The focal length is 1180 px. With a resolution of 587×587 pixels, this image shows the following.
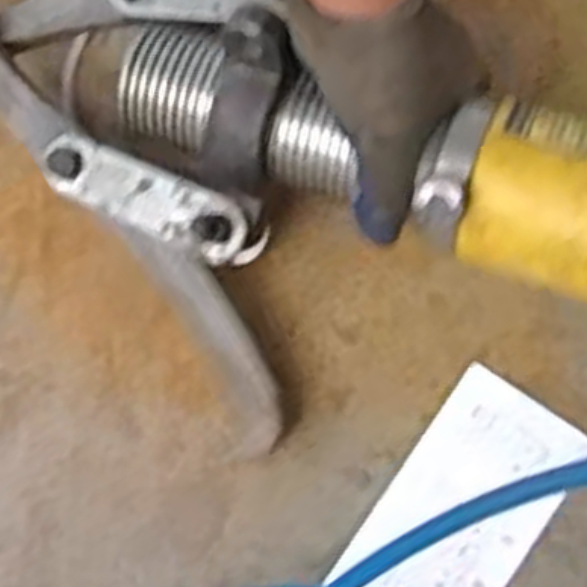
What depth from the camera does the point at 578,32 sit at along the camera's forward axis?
69.3 cm

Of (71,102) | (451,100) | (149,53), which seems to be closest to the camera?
(451,100)

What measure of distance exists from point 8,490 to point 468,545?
25.9 cm

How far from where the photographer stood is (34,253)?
71.2 centimetres

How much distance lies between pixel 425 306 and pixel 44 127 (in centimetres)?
23.7

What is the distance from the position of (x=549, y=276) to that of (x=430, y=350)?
0.117 m

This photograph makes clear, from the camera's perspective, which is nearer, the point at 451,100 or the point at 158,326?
the point at 451,100

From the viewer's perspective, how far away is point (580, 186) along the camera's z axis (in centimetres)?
55.3

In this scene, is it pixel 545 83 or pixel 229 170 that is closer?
pixel 229 170

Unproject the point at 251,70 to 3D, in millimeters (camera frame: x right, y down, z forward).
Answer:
(-21, -112, 589)

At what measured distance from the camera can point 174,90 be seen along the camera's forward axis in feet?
2.110

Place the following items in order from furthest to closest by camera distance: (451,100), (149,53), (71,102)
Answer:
(71,102) > (149,53) > (451,100)

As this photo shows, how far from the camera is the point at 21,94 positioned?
678 mm

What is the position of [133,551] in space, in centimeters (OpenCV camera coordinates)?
(-8.7, 14.1, 67.3)

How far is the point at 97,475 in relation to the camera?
68.5 centimetres

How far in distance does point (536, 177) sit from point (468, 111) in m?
0.048

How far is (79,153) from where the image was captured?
656 millimetres

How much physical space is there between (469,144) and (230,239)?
13.8 centimetres

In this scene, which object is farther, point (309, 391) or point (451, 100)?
point (309, 391)

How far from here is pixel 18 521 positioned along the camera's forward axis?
68.5 cm

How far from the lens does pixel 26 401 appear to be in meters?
0.699

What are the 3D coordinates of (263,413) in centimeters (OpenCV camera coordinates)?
(-1.5, 6.3, 64.0)

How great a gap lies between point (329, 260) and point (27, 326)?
181 millimetres
